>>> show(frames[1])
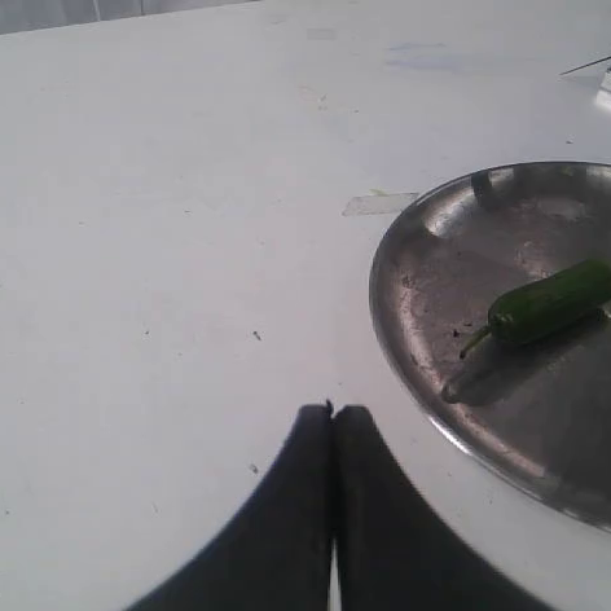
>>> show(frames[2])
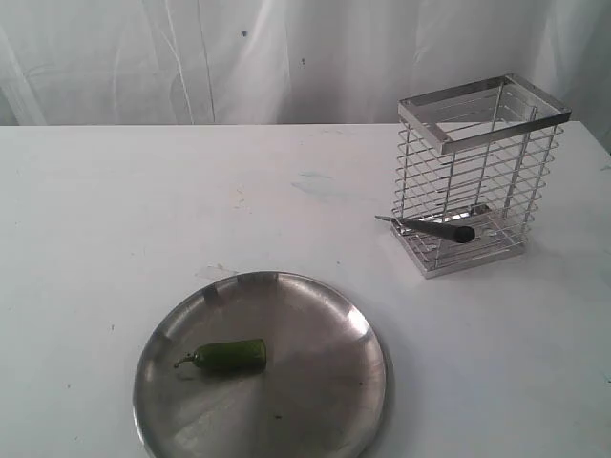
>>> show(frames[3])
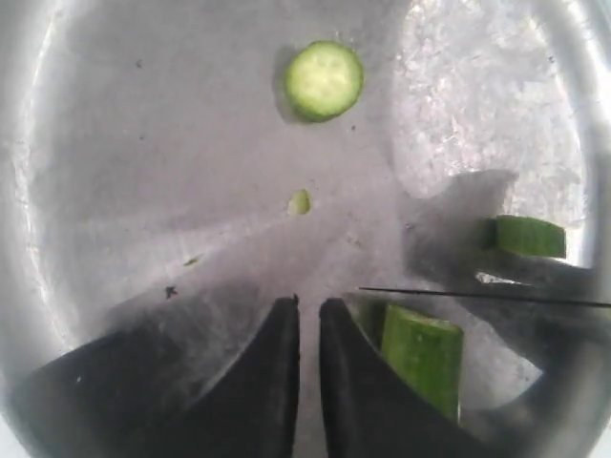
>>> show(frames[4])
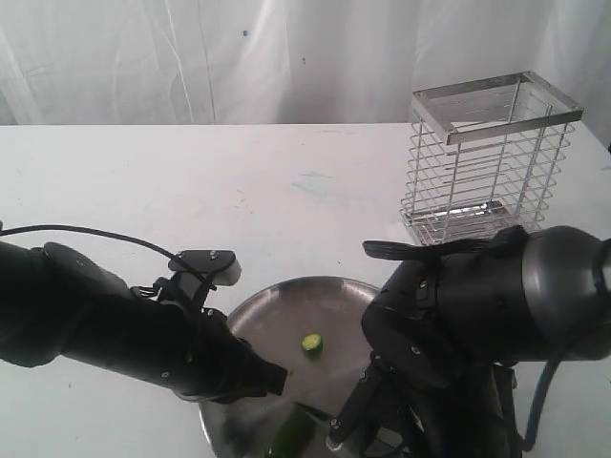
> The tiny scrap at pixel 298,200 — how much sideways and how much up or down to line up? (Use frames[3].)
To aim the arm at the tiny scrap at pixel 298,200, jog it 0 centimetres to the left and 2 centimetres up.
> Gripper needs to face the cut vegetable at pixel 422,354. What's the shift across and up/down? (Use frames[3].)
For a straight-on approach to the cut vegetable at pixel 422,354, shift the end effector 3 centimetres to the right and 2 centimetres down.
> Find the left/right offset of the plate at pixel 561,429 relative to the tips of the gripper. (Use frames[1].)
With respect to the gripper tips, the lateral displacement of the plate at pixel 561,429 is 10 centimetres to the right.
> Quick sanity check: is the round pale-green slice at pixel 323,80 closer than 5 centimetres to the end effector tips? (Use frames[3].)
Nope
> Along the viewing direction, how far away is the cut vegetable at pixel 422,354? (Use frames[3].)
The cut vegetable at pixel 422,354 lies at roughly 14 centimetres from the camera.
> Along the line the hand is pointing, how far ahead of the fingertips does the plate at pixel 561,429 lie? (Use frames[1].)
Along the gripper's pointing direction, the plate at pixel 561,429 lies ahead of the fingertips by 13 centimetres.
